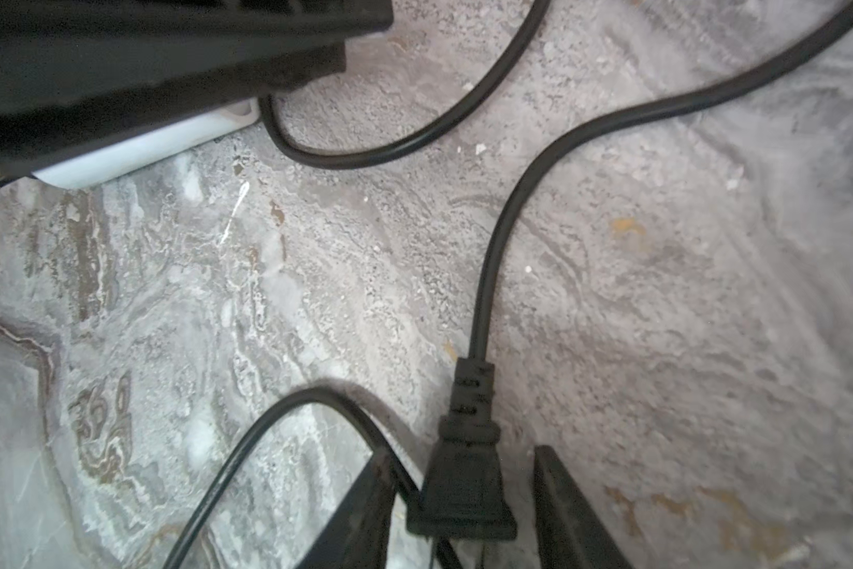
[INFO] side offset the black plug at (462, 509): left: 0.001m
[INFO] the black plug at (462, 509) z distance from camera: 0.082m
